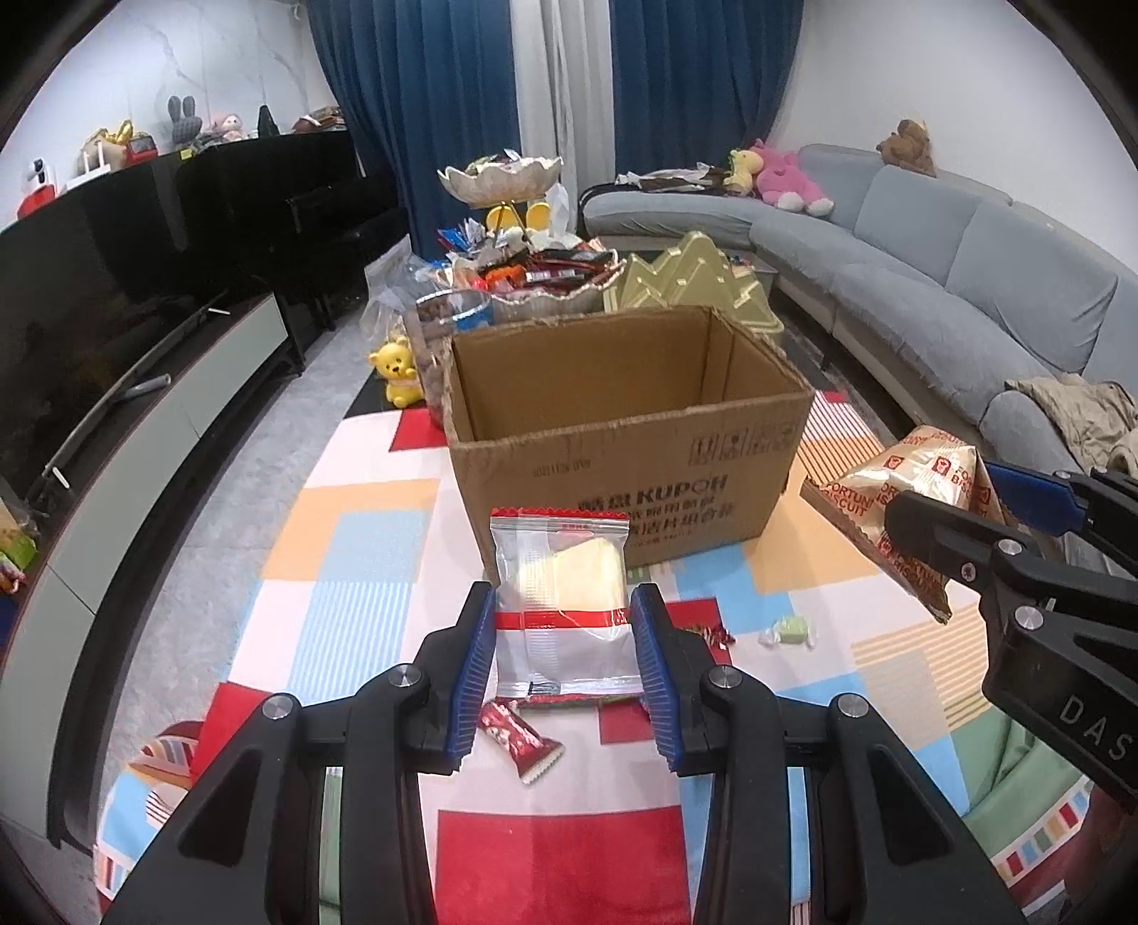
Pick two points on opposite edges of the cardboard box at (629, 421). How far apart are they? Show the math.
Real size ≈ 20.2 cm
Opposite edges: (617, 314), (646, 563)
Size in the image = √((646 - 617)² + (563 - 314)²) = 251 px
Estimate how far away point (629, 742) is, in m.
0.243
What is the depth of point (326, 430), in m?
1.252
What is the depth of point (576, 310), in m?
0.525
